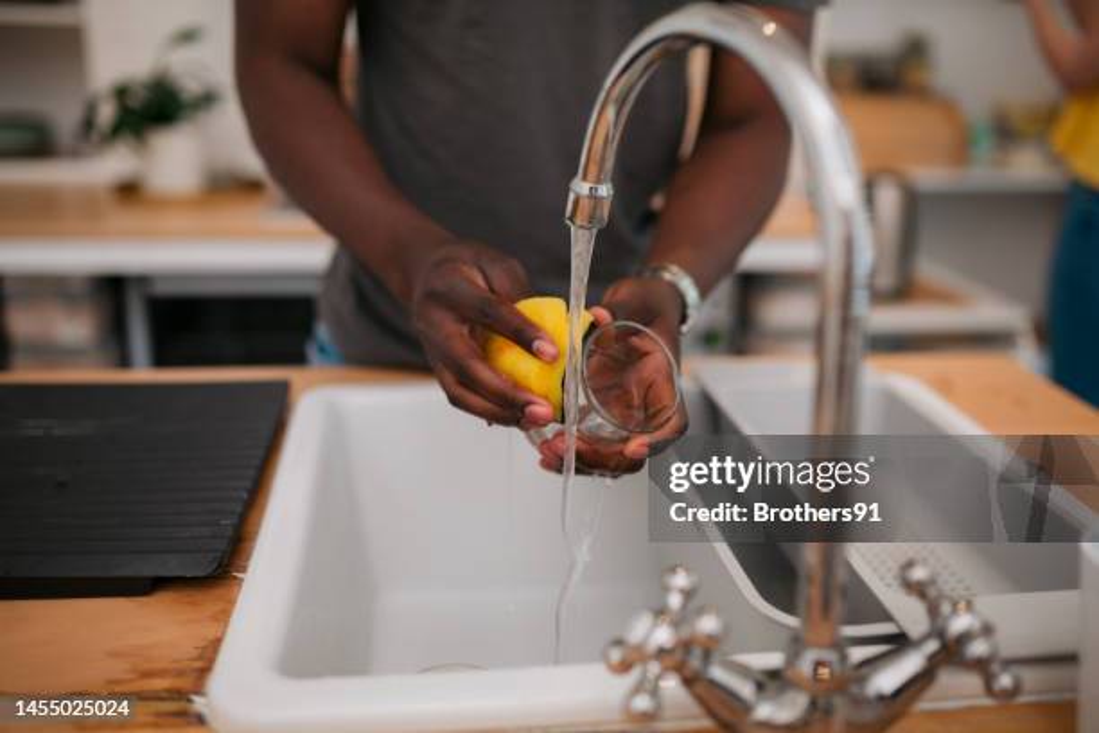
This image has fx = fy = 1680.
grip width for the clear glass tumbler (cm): 7.1
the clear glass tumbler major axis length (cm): 10.7
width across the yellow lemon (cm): 6.2
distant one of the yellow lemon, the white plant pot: white plant pot
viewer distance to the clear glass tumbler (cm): 110.4
